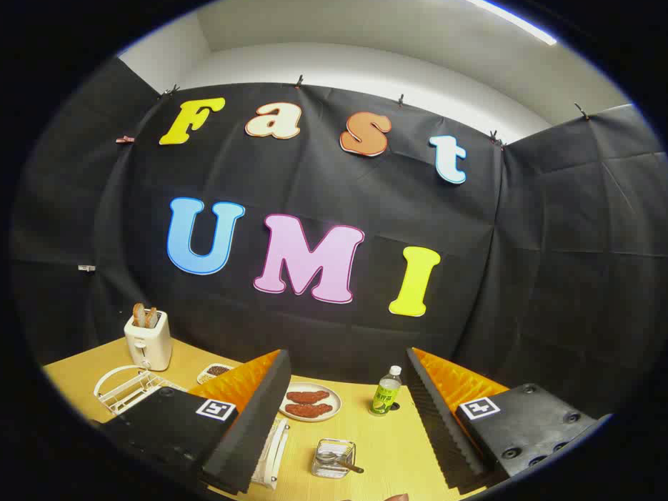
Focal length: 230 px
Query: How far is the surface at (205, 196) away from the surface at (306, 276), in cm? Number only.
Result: 52.1
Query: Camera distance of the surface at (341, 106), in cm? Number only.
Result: 80.2
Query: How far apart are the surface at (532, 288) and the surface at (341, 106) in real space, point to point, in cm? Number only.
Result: 112.4
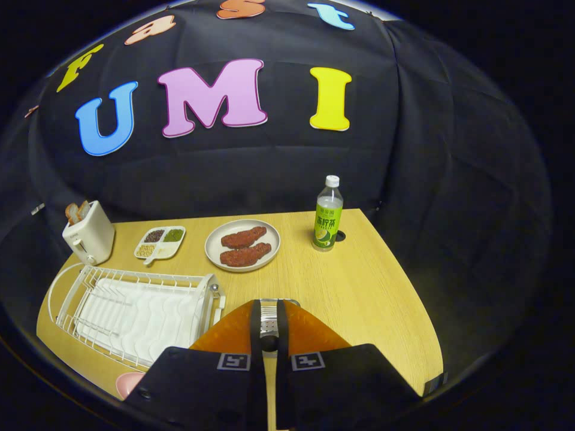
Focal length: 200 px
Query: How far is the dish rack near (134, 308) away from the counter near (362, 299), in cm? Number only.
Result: 49.4
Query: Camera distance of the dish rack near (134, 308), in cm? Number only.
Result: 28.2
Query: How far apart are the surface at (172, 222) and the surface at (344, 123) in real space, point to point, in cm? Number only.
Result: 73.9
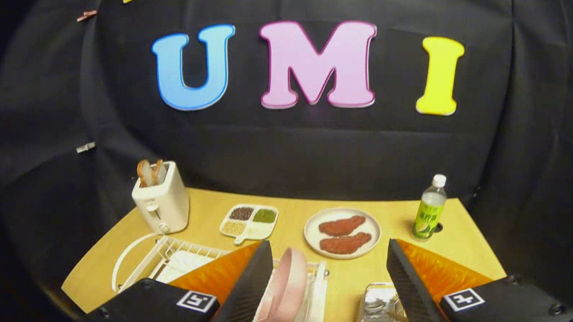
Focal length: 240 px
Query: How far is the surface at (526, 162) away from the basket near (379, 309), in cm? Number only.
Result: 77.9
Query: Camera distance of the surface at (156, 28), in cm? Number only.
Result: 64.0
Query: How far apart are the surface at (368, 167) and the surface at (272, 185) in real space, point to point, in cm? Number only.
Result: 34.5
